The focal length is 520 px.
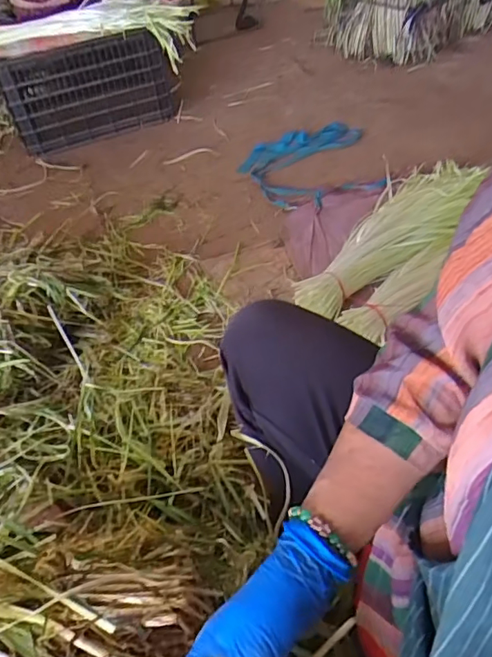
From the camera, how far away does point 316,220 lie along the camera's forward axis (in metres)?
1.243

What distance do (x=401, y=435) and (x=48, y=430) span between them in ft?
2.318

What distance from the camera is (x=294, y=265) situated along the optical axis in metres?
1.156

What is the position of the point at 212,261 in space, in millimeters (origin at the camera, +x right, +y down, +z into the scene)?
(-78, -154, 1197)

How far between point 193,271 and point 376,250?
0.409 m

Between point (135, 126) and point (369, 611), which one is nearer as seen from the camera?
point (369, 611)

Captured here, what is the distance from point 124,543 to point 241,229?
0.841m

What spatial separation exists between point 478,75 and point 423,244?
0.719m

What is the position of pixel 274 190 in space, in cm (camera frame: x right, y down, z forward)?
(7.5, -36.1, 135.4)

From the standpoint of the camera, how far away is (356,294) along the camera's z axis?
1.037 m

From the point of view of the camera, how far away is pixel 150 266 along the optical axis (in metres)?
1.209

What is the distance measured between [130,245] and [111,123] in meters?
0.541

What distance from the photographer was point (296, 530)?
0.357 metres

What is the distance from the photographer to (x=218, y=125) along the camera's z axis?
1544 millimetres

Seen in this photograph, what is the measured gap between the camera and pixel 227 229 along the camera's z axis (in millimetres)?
1269

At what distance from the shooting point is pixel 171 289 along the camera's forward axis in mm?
1143

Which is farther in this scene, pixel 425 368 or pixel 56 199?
pixel 56 199

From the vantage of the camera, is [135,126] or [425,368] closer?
[425,368]

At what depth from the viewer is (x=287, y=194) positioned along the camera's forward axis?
1330 millimetres

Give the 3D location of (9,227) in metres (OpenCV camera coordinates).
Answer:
(-0.612, -0.262, 1.336)

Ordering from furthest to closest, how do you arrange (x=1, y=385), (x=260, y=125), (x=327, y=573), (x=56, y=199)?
(x=260, y=125)
(x=56, y=199)
(x=1, y=385)
(x=327, y=573)

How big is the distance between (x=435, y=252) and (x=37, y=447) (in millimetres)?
821

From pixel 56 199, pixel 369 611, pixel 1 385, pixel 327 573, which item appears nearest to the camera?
pixel 327 573
